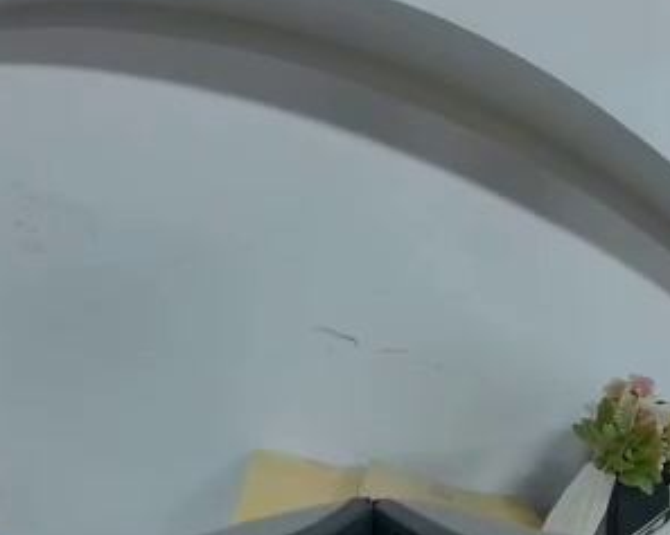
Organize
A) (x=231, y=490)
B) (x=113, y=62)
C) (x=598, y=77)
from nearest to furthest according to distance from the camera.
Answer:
(x=598, y=77), (x=231, y=490), (x=113, y=62)

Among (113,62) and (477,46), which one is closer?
(477,46)

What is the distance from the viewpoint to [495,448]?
2.008 ft

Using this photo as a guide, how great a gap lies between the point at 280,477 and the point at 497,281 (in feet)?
1.827

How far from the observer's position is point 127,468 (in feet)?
1.925

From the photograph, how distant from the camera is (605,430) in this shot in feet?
1.144

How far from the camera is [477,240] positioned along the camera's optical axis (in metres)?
0.633

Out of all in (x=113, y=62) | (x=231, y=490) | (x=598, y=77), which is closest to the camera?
(x=598, y=77)

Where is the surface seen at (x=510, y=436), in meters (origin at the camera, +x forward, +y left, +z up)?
(0.615, -0.382, -0.359)

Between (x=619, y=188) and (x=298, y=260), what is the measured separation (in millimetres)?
752

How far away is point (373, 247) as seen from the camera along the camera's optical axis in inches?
24.65

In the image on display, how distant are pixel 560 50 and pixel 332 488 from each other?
2.813ft

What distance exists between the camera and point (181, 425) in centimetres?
59.6

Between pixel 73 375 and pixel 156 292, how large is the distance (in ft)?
0.876

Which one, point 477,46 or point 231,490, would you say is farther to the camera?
point 231,490

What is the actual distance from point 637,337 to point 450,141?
0.660 meters

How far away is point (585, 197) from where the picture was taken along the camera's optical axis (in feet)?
2.135

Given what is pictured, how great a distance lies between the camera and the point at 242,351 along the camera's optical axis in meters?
0.608

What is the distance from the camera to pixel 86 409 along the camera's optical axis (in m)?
0.594

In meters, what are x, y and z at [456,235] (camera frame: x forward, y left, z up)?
(0.632, -0.231, 0.065)

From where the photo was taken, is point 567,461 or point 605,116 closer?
point 605,116

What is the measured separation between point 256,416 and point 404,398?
29.1cm

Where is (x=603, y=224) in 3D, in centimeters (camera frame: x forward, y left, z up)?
(65.0, -60.3, 12.3)
